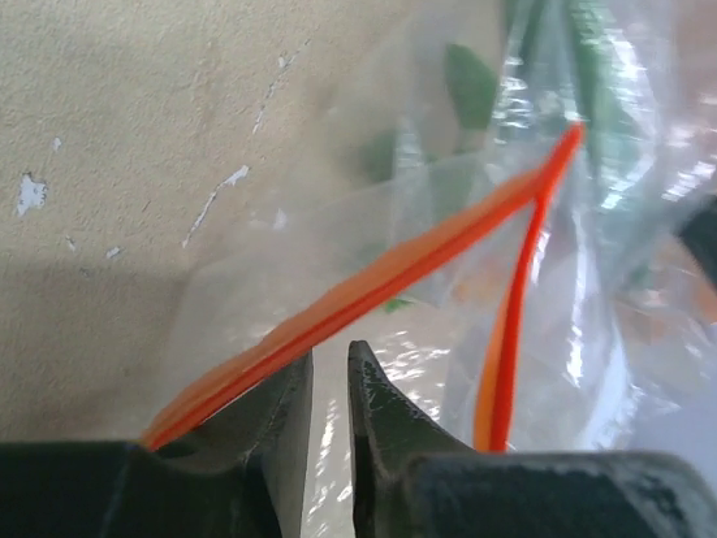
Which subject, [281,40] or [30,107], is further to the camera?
[281,40]

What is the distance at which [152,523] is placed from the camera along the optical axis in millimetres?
39

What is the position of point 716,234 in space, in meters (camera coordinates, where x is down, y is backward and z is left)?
(-0.012, -0.182, -0.130)

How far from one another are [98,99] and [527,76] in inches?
7.53

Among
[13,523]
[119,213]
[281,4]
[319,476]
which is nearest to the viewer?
[13,523]

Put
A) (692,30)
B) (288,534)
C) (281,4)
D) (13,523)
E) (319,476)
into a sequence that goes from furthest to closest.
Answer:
(692,30) > (319,476) > (281,4) > (288,534) > (13,523)

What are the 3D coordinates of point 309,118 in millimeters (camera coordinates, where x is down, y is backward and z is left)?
(-49, -164, 16)

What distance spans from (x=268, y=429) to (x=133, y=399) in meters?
0.073

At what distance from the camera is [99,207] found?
0.121 metres

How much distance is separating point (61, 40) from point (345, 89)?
0.089 metres

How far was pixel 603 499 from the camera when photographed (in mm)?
31

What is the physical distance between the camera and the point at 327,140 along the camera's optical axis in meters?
0.171

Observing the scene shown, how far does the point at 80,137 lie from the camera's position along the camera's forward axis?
114mm

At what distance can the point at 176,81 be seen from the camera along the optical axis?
12.8cm

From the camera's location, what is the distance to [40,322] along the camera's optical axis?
0.382 feet

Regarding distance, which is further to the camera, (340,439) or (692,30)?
(692,30)

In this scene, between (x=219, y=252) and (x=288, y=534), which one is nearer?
(x=288, y=534)

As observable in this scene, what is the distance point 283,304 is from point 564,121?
170mm

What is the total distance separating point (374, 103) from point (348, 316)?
0.078m

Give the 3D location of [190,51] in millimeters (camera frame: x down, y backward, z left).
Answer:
(-56, -129, 43)

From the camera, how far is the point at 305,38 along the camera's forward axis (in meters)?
0.155

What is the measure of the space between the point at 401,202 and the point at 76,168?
0.116m

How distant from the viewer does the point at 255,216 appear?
0.156 metres
